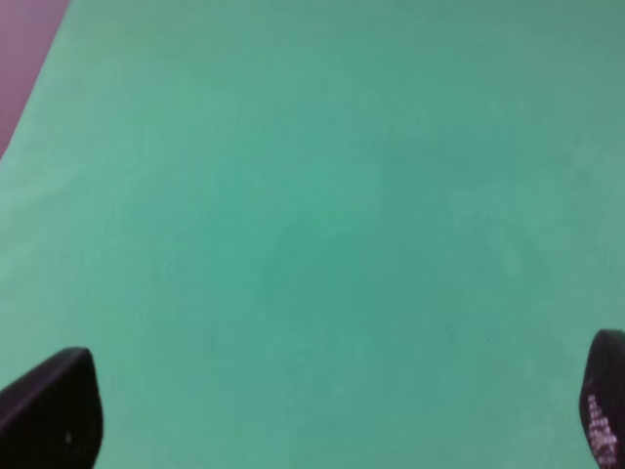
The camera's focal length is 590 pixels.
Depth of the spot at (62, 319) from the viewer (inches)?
The camera is 13.2 in from the spot at (62, 319).
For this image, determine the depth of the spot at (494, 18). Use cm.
About 45.6 cm from the camera.
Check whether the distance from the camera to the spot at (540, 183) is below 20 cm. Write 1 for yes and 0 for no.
0
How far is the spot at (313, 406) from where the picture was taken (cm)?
The spot at (313, 406) sits about 31.0 cm away.
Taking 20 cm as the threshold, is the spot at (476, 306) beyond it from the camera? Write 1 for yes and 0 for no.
1
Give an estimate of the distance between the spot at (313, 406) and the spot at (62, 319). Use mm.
Looks like 150 mm.
